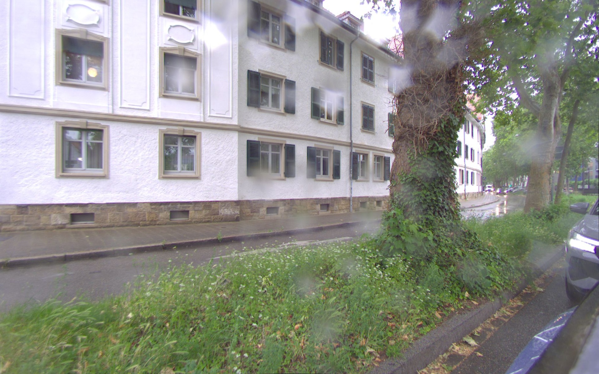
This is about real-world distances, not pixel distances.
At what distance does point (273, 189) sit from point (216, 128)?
3650 mm

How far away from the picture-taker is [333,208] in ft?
54.5

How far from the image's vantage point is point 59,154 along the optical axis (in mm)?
10353

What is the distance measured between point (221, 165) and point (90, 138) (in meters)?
4.72

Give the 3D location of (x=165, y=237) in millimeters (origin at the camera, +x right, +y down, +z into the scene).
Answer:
(-3780, 1508, 9023)

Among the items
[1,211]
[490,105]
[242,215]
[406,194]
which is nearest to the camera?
[406,194]

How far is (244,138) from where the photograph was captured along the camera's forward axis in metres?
13.3

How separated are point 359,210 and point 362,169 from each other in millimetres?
2808

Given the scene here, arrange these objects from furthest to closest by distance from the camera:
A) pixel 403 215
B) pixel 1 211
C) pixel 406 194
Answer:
pixel 1 211, pixel 406 194, pixel 403 215

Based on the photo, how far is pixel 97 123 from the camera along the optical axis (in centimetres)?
1078

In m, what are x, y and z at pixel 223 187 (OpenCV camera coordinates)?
(-2.92, 0.15, 12.62)

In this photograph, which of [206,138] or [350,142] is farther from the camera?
[350,142]

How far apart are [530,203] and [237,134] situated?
10.9 meters

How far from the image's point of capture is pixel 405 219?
4.08 meters

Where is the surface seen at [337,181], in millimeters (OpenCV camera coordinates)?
(2318, -97, 16976)

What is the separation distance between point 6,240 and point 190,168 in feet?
19.2

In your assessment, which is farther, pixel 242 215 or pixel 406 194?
pixel 242 215

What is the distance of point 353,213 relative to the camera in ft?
53.8

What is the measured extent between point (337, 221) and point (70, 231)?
9.52m

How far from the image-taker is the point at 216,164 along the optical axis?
40.9 ft

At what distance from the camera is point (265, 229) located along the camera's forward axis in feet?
35.2

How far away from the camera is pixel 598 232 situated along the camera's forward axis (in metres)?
3.58

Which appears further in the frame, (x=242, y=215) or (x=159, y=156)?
(x=242, y=215)
